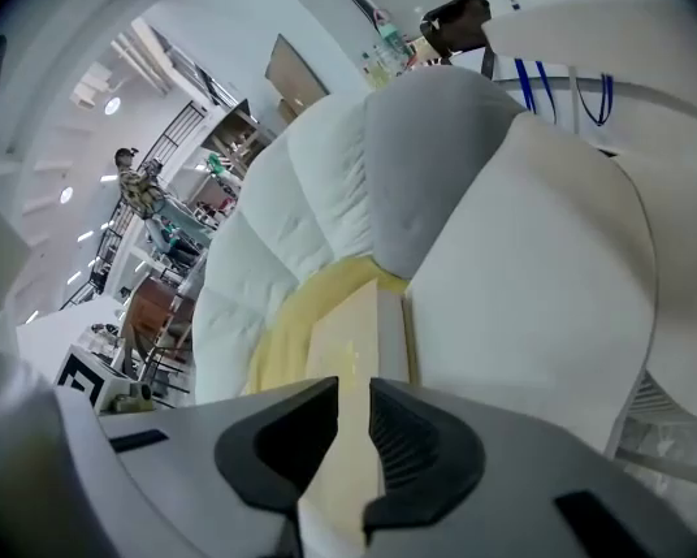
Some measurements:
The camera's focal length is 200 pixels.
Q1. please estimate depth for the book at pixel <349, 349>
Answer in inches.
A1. Its depth is about 7.3 inches.

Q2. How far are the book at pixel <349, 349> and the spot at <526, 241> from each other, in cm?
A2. Somewhere around 17.7 centimeters.

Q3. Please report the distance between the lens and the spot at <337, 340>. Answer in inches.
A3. 8.6 inches from the camera.

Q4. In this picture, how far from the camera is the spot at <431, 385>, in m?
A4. It's about 0.155 meters away.

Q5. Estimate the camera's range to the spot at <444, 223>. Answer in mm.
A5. Roughly 210 millimeters from the viewpoint.

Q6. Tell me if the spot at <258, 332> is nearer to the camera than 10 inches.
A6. no

